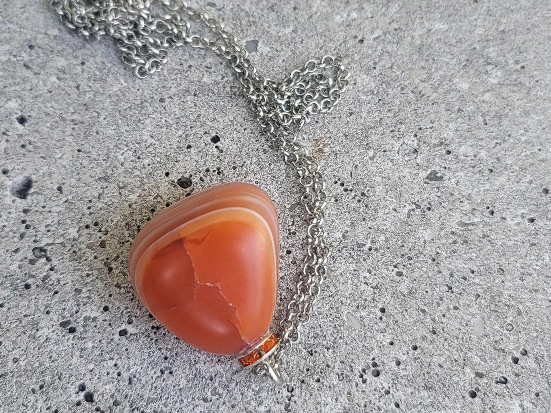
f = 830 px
How far away from the viewer does the agate stone pendant @ (214, 270) sit?
146 millimetres
Do you know how wide the agate stone pendant @ (214, 270) is?
26 millimetres
How far apart, point to point, are the necklace @ (226, 220) and the silver chain @ (264, 95)?
42 millimetres
Quick one: depth of the silver chain @ (264, 95)?
177 millimetres
